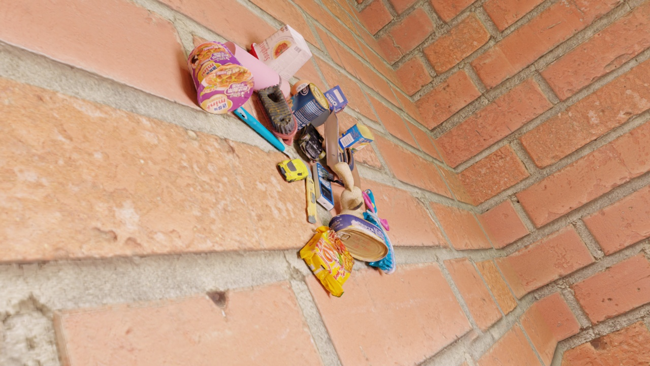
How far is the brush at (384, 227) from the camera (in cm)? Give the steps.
Edge pixels: (371, 190), (378, 268)
Physical size across the line of sight ~ 19.7 cm
Size in pixels = sqrt((378 - 371)**2 + (268 - 190)**2) = 78 px
Focal length ~ 470 px
Depth = focal length * physical size / size in pixels = 470 * 19.7 / 78 = 118.7 cm
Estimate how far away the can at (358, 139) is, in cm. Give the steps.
Edge pixels: (340, 148), (369, 129)
Physical size across the line of sight ~ 10.2 cm
Size in pixels = sqrt((369 - 340)**2 + (148 - 129)**2) = 35 px
Depth = focal length * physical size / size in pixels = 470 * 10.2 / 35 = 137.0 cm
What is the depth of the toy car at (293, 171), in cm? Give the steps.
Edge pixels: (279, 169), (308, 169)
Physical size across the line of sight ~ 6.2 cm
Size in pixels = 308 - 279 = 29 px
Depth = focal length * physical size / size in pixels = 470 * 6.2 / 29 = 100.5 cm
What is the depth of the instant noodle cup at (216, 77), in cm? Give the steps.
Edge pixels: (219, 41), (219, 113)
Physical size across the line of sight ~ 13.4 cm
Size in pixels = 113 - 41 = 72 px
Depth = focal length * physical size / size in pixels = 470 * 13.4 / 72 = 87.5 cm
